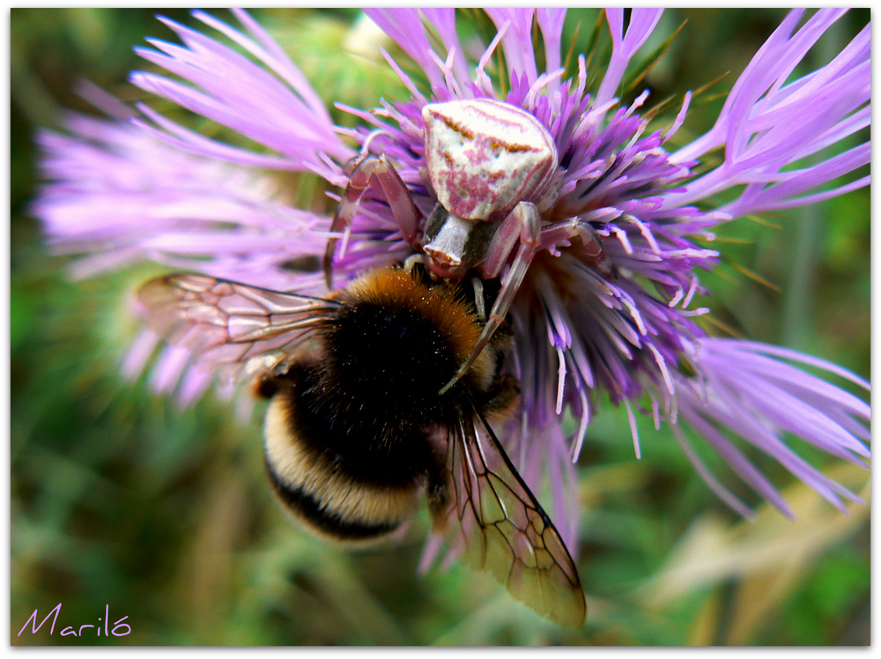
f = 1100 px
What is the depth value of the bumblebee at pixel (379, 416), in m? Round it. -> approximately 0.05m
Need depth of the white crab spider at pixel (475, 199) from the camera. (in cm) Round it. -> approximately 5cm
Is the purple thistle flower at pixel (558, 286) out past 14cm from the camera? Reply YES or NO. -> NO
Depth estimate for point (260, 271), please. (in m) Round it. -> approximately 0.07m
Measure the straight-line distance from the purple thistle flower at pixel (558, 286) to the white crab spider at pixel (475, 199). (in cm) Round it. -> approximately 1cm
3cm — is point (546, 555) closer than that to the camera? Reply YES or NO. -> NO
